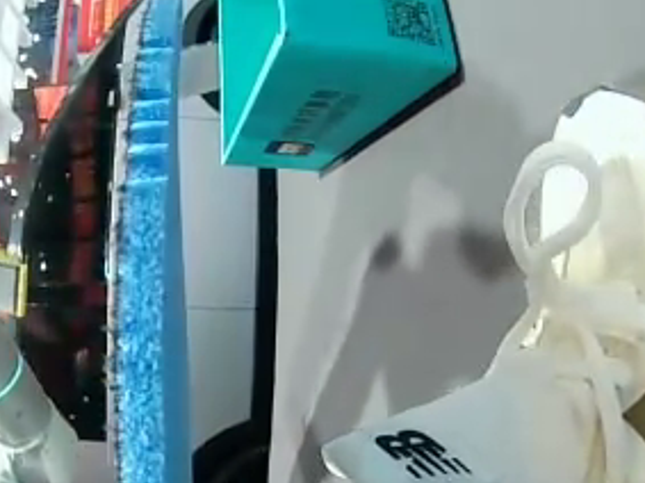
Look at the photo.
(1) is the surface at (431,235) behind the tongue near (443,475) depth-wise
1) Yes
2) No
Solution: 1) Yes
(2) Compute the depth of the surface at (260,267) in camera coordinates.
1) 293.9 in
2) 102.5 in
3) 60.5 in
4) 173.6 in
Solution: 2) 102.5 in
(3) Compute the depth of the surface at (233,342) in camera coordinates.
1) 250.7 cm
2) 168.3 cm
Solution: 1) 250.7 cm
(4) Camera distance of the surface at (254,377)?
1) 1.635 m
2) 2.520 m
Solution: 2) 2.520 m
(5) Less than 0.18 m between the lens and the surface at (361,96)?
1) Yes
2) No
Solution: 2) No
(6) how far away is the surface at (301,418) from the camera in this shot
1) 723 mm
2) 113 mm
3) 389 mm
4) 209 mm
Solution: 1) 723 mm
